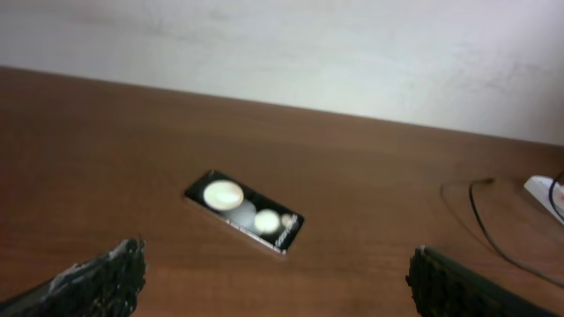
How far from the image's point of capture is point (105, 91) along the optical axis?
22.61 inches

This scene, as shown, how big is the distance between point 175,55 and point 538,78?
2.754 feet

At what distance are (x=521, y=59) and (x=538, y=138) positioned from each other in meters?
0.288

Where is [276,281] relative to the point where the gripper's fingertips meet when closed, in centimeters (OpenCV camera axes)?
(-0.7, 10.9, 23.8)

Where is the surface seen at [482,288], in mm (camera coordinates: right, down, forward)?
(47, 31, 67)

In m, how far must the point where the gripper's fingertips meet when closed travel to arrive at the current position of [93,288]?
0.052

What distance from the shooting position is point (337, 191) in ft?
1.570

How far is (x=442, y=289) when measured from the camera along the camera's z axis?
82 millimetres

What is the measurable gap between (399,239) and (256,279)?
22.4cm

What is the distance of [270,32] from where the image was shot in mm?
571

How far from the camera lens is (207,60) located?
0.595m

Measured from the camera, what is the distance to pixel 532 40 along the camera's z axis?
61.9 centimetres

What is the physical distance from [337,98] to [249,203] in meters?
0.379

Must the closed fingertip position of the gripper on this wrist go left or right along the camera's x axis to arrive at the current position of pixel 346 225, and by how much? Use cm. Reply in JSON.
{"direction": "right", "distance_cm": 9.5}

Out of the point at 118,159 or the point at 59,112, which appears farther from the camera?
the point at 59,112

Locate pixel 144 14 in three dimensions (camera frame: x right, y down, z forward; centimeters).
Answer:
(-26.1, -27.2, 53.2)

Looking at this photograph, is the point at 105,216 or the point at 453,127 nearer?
the point at 105,216

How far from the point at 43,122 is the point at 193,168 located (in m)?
0.262

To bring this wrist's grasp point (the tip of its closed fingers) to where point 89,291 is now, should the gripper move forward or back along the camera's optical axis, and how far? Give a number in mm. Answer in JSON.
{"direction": "back", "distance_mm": 26}

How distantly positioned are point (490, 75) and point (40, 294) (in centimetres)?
83.9

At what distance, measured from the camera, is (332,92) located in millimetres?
665

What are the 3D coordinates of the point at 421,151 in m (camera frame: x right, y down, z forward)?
(0.309, -0.016, 0.637)

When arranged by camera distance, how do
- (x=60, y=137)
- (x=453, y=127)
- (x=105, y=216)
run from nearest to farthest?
1. (x=105, y=216)
2. (x=60, y=137)
3. (x=453, y=127)

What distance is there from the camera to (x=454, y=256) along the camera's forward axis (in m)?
0.416

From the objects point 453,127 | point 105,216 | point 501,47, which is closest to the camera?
point 105,216

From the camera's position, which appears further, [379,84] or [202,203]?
[379,84]

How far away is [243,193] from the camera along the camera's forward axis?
1.382 ft
